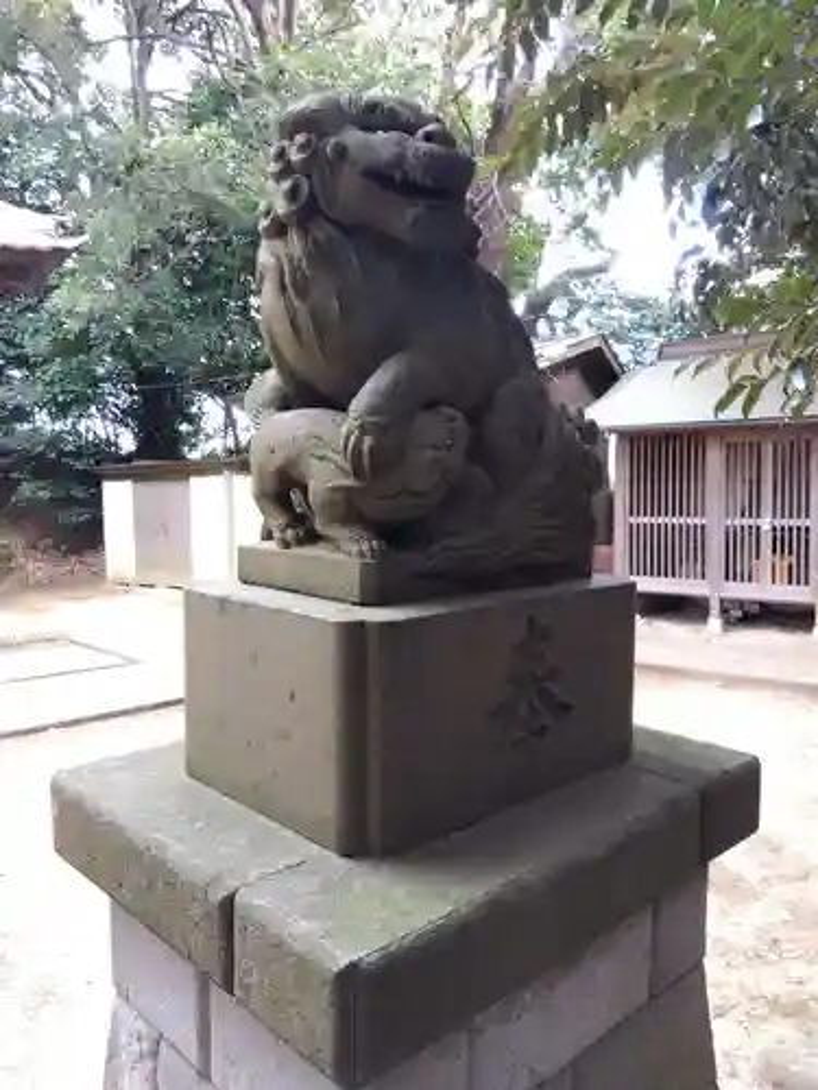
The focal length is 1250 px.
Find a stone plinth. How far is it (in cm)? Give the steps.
Location: (404, 705)
Edges: (186, 727), (631, 687)
Size in pixels = sqrt((631 - 186)^2 + (727 - 687)^2) = 447 px
True size ≈ 88.2 cm
Distance = focal length * true size / size in pixels = 1250 * 88.2 / 447 = 246.6 cm
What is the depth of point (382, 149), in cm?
244.6
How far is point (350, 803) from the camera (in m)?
2.331
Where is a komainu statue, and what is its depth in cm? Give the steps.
Location: (402, 360)
Edges: (310, 99), (476, 578)
Size in pixels = sqrt((476 - 310)^2 + (578 - 99)^2) = 507 px
True size ≈ 102.3 cm
Distance = focal length * true size / size in pixels = 1250 * 102.3 / 507 = 252.2 cm
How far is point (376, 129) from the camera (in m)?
2.531
